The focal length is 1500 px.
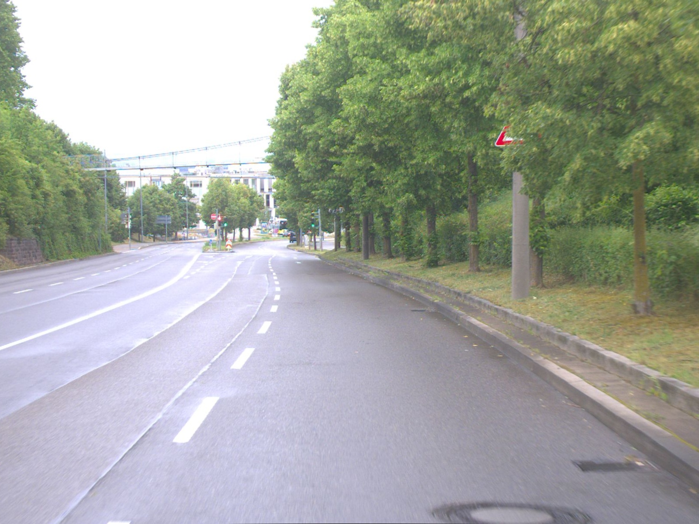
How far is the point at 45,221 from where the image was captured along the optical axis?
2831 inches

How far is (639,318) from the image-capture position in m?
17.9

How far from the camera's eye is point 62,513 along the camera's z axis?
8.24 m

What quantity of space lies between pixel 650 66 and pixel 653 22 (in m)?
2.02

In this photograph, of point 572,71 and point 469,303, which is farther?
point 469,303

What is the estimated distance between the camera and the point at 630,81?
16271mm

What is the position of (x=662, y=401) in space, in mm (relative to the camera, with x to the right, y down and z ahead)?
(2565, 1132, 12265)

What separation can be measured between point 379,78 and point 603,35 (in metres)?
18.5

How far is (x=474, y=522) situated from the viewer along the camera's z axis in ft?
26.2

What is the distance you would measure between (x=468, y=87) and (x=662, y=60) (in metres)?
9.81

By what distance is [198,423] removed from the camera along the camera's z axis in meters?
12.0

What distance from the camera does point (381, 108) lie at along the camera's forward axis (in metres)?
35.9

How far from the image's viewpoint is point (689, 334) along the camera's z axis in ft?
54.1

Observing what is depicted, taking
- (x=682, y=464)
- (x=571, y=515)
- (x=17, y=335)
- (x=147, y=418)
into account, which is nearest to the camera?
(x=571, y=515)

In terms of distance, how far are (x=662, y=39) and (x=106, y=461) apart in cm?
839

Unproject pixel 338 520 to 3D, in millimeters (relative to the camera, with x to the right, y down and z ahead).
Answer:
(-60, 1392, 8111)

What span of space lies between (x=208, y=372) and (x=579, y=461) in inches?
261

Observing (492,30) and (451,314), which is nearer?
(492,30)

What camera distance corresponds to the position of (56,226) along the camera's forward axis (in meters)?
73.7

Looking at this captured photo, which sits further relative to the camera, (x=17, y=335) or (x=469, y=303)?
(x=469, y=303)

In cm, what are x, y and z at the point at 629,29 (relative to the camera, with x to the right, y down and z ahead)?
(303, -249, 1618)

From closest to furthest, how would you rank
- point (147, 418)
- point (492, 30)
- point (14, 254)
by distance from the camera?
1. point (147, 418)
2. point (492, 30)
3. point (14, 254)

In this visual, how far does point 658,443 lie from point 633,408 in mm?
1558
